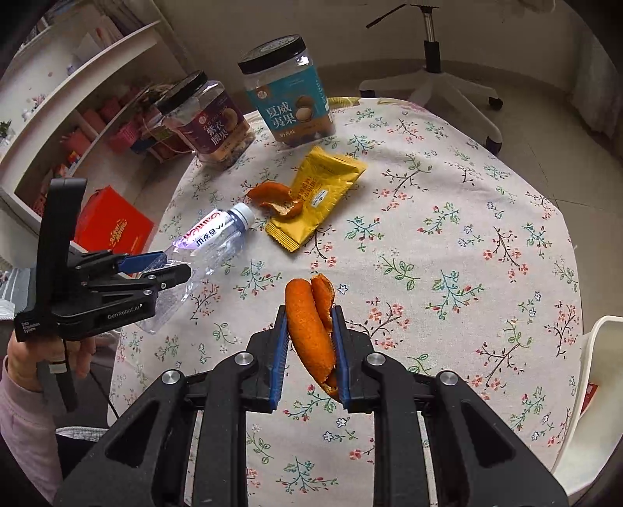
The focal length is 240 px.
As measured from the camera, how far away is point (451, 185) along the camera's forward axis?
23.0 cm

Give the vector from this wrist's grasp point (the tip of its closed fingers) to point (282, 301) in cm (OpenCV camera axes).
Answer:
(-3.0, 1.0, 10.6)

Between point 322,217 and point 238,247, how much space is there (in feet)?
0.335

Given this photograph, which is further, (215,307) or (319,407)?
(215,307)

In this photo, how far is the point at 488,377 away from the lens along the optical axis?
5.55 inches

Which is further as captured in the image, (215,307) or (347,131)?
(347,131)

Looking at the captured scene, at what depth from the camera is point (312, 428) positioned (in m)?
0.170

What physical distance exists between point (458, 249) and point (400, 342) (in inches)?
4.08

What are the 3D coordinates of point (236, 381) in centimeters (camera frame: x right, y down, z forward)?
(-2.3, 3.9, 6.5)

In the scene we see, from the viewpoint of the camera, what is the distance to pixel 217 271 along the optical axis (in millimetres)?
279

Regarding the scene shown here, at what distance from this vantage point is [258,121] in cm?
40.7

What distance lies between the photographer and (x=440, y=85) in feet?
1.731

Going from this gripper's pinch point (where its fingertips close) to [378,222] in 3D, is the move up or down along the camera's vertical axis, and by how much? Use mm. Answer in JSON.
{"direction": "up", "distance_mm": 71}

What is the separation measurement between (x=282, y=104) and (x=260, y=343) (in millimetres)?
297

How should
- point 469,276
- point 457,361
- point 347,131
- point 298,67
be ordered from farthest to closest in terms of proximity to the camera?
point 347,131 → point 298,67 → point 469,276 → point 457,361

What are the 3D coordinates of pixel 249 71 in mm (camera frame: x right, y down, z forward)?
(-78, -231, 230)

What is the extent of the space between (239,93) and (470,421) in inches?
57.09

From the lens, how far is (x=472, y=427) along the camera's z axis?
44mm

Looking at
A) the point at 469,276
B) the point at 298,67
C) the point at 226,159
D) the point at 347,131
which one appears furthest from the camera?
the point at 226,159

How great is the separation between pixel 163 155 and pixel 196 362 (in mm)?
1325

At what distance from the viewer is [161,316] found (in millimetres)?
200

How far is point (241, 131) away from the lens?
0.359m

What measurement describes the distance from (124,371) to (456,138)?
0.630 m

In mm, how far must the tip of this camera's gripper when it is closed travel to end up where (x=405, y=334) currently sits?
101

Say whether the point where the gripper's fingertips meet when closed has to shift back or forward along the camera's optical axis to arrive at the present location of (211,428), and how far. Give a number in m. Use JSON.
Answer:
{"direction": "back", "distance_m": 0.085}

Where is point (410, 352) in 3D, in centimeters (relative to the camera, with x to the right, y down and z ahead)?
(8.2, 8.1, 17.6)

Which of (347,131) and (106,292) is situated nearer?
(106,292)
